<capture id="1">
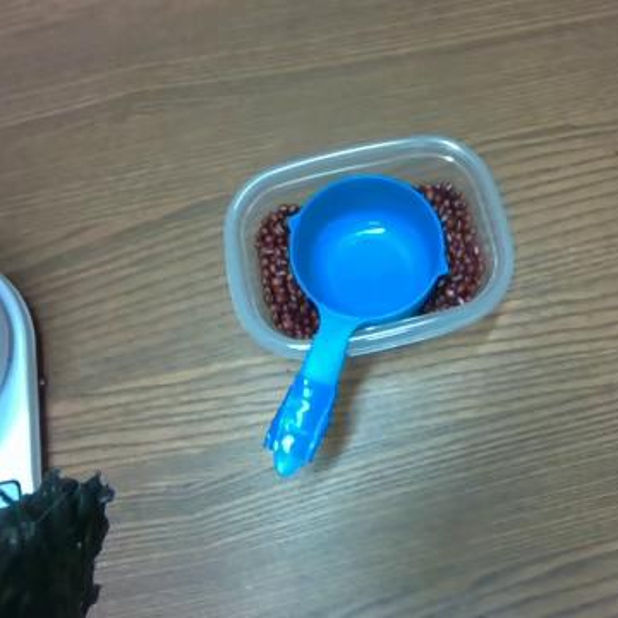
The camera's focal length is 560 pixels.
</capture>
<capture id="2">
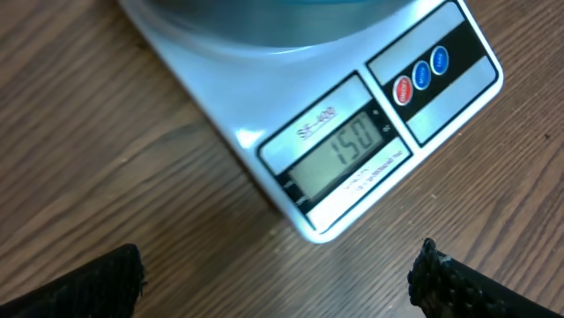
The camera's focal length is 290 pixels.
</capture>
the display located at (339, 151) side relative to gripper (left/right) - right
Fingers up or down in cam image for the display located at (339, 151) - up
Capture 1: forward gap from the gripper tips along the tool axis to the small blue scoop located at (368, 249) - 27 cm
